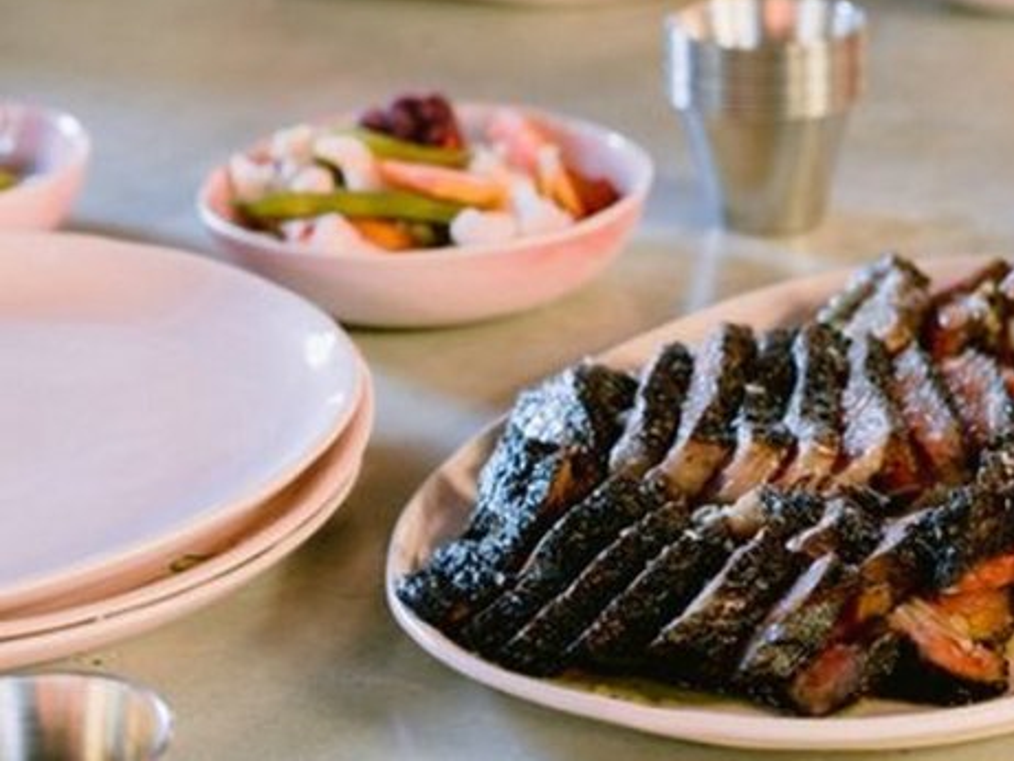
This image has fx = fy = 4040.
Depth reading at the small pink dish at (x=454, y=267), in m?
1.46

Please tell me the depth of the green pickled bean at (x=350, y=205) as seen from the camera. (in m)
1.48

Tell me the distance from the camera to the spot at (x=326, y=353). (in m)
1.37

How far does the camera sit from the stainless steel cup at (x=766, y=100), in m?
1.55

Estimate how far the green pickled bean at (x=350, y=205) lies from the stainless steel cup at (x=766, y=100) in the physical scene. (in m)
0.17

